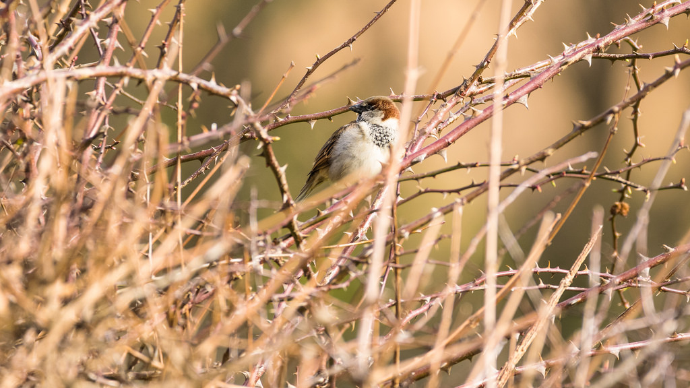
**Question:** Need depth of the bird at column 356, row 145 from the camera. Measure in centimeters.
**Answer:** 80.6 cm

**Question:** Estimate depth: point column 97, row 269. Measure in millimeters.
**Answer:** 428 mm

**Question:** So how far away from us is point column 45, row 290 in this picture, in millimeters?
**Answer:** 426 mm

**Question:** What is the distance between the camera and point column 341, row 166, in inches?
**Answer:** 32.1 in

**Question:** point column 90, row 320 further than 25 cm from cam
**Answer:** yes

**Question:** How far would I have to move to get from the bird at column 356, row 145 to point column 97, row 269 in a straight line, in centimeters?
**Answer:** 40.3 cm

